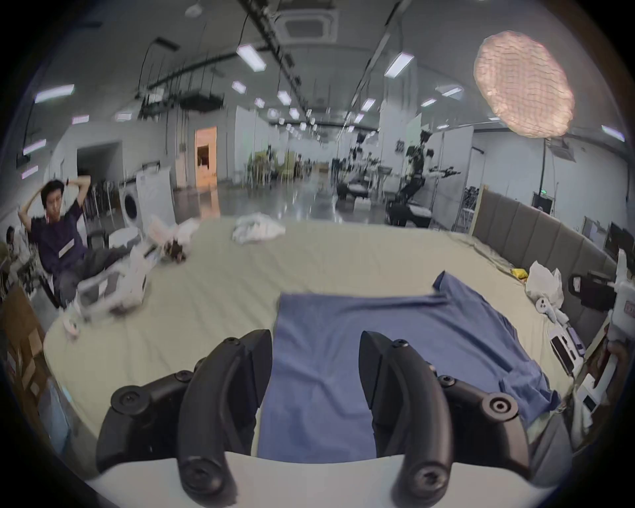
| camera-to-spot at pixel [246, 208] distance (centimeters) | 331.0 |
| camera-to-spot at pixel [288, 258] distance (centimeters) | 64.6 |
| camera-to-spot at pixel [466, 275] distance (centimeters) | 59.2 |
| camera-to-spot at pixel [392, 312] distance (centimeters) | 42.7 |
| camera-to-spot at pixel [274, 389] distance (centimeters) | 24.7 |
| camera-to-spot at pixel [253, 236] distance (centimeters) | 75.2 |
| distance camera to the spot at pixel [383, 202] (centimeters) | 403.2 |
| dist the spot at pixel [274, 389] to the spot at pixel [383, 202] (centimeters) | 433.6 |
